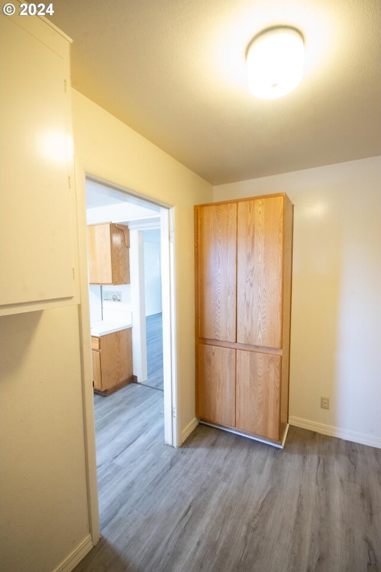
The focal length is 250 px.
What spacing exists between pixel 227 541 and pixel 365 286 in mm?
2110

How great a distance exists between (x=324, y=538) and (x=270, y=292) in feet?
5.08

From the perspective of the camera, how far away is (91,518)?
1403 mm

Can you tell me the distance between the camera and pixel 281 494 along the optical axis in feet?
5.70

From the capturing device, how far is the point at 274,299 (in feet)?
6.61

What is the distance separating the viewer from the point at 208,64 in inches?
43.3

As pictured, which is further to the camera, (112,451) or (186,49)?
(112,451)

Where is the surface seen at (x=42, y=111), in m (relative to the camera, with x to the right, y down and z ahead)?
(-0.50, -0.59, 0.84)

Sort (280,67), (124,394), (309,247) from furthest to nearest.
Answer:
(124,394), (309,247), (280,67)

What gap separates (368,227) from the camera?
6.97ft

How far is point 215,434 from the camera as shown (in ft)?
7.82

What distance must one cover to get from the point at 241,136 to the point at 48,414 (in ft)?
6.64

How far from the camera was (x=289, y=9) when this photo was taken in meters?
0.87

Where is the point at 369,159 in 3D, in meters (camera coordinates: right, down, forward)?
(1.53, -1.08, 2.09)

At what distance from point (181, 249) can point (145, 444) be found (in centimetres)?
181

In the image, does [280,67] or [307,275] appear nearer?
[280,67]

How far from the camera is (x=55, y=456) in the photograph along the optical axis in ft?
3.97

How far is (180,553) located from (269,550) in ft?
1.66

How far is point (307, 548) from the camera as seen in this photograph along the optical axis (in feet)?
4.59

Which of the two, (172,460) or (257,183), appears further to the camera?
(257,183)

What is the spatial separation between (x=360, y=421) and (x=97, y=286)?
3533 mm

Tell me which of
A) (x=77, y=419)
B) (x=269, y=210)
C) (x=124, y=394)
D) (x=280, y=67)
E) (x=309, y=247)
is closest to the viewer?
(x=280, y=67)

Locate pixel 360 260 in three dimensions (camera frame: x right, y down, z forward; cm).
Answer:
(149, -23, 216)
